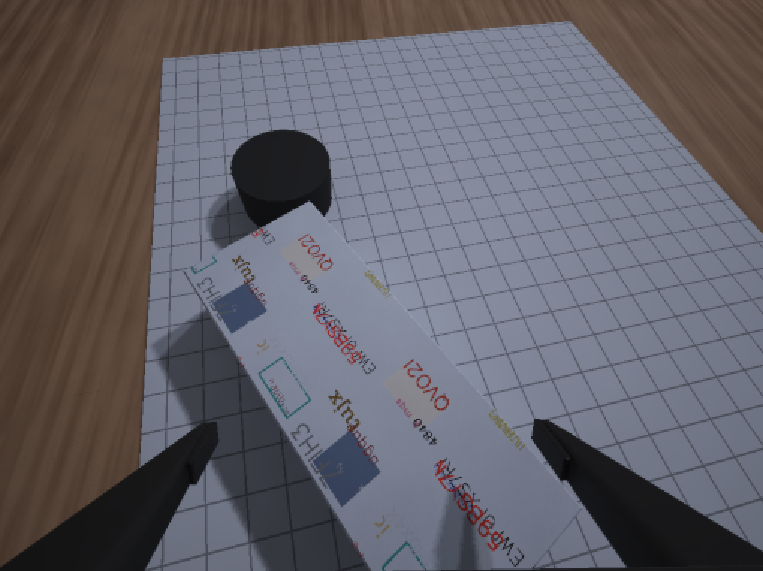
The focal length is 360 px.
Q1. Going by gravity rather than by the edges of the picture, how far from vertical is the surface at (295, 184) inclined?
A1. 90 deg

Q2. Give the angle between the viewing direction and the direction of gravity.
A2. 27 deg

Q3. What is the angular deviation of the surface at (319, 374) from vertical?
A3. 90 deg

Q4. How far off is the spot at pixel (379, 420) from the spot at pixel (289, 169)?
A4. 5.6 in

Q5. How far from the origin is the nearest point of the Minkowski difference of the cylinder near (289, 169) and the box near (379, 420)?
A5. 0.5 in

